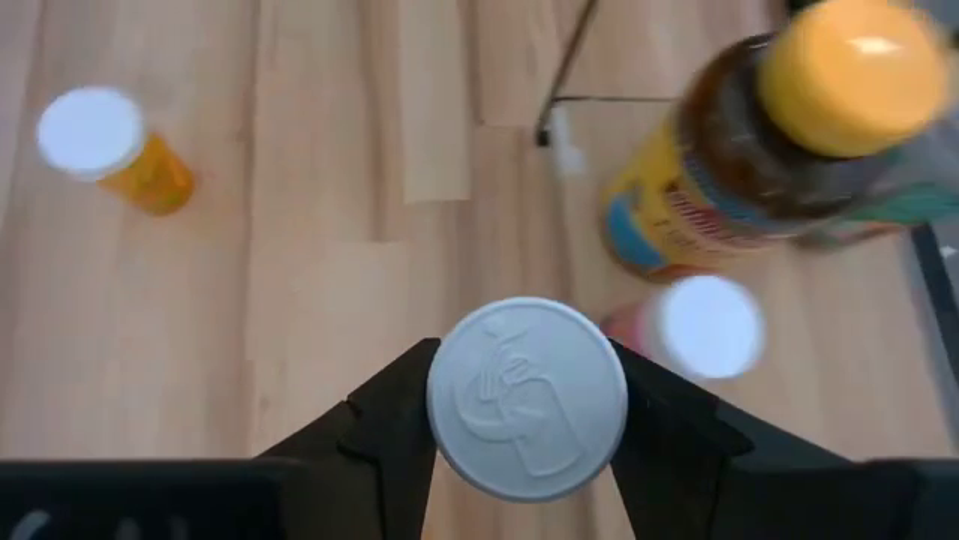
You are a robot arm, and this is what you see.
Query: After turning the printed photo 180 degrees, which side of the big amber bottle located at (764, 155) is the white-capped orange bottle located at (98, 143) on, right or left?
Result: right
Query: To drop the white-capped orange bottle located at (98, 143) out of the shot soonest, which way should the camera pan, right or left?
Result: right
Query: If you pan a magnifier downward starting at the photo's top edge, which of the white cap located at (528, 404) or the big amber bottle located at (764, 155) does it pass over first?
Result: the big amber bottle
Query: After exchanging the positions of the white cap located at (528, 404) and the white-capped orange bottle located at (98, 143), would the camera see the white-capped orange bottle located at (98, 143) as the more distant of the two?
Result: no
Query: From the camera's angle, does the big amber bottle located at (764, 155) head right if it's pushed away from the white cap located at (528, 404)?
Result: yes
